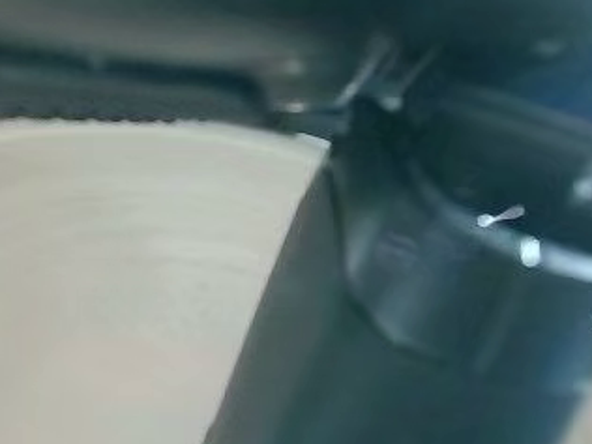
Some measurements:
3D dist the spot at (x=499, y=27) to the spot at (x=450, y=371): 3 cm
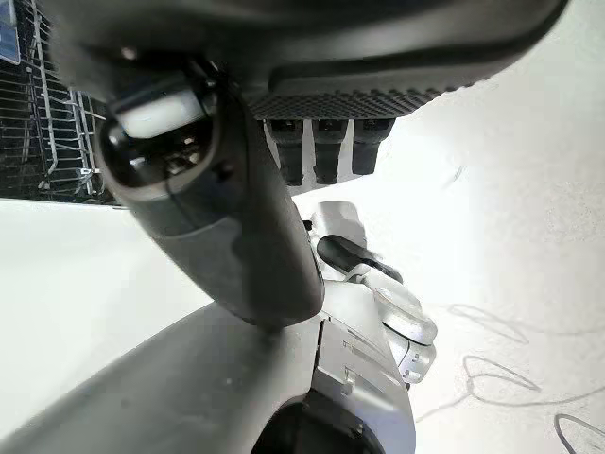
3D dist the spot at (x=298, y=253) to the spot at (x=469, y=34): 6 cm
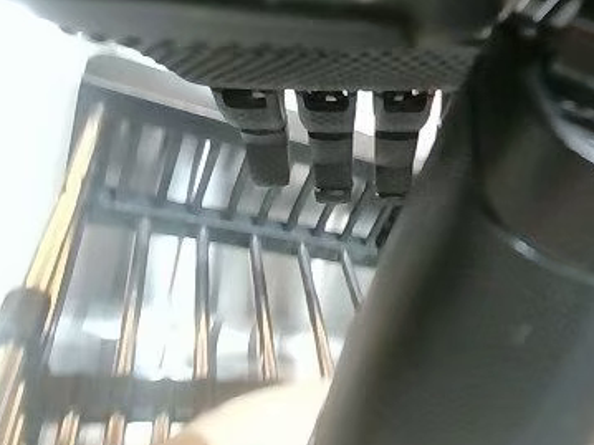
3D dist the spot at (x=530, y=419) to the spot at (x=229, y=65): 6 cm
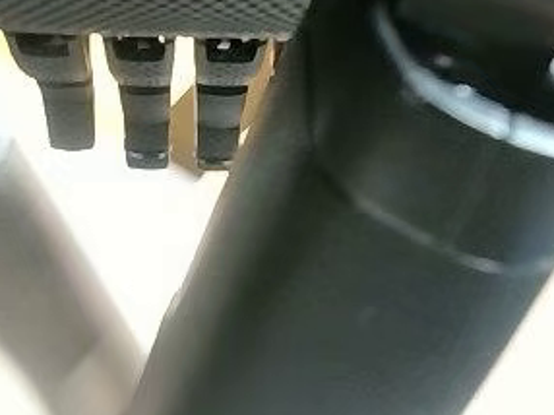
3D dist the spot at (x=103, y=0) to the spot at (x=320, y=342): 5 cm
